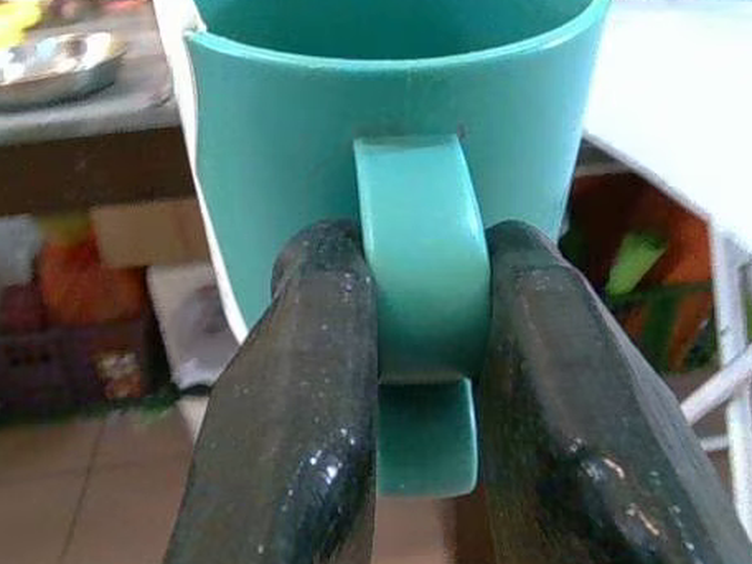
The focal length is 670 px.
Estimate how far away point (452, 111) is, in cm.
9.0
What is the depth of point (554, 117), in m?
0.103
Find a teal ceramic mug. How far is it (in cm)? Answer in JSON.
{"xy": [381, 76], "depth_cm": 8.6}
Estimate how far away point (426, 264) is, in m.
0.077
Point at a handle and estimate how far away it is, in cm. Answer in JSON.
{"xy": [423, 225], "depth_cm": 8.0}
